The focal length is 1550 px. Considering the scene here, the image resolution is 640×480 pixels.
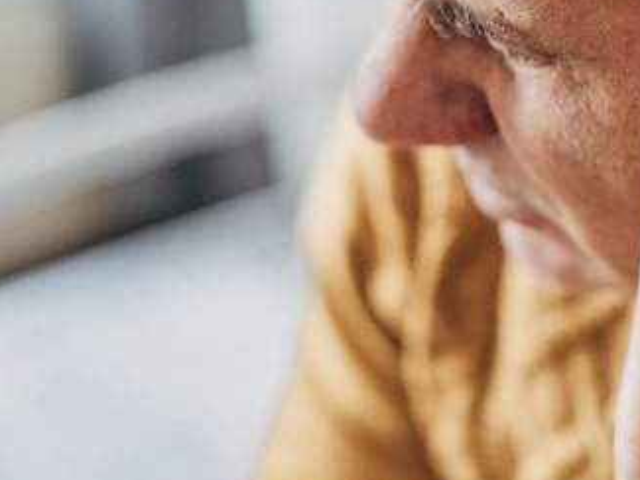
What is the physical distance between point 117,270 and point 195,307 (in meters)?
0.19

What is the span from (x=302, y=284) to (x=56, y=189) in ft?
1.18

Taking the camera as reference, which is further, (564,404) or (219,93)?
(219,93)

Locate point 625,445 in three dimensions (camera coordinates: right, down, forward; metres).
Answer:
(0.13, 0.09, 0.69)

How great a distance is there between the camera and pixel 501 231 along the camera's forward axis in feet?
2.63

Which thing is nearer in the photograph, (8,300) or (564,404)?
(564,404)

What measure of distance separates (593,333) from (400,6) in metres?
0.26

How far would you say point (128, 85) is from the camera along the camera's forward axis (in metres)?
2.84

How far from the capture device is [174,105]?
169 cm

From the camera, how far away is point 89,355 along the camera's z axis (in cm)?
166

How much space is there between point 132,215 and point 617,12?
254 centimetres

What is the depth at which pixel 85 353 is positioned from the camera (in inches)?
65.4

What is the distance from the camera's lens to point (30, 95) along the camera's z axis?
3039mm

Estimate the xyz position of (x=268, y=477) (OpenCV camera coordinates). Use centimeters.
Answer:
(-3, 16, 103)

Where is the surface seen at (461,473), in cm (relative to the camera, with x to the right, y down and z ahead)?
(9, 14, 94)

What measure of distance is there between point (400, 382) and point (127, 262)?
997mm

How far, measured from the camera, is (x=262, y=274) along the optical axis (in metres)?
1.81

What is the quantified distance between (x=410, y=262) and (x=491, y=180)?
7.8 inches

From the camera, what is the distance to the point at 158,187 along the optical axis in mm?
3001

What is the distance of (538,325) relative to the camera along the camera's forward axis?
0.88 m
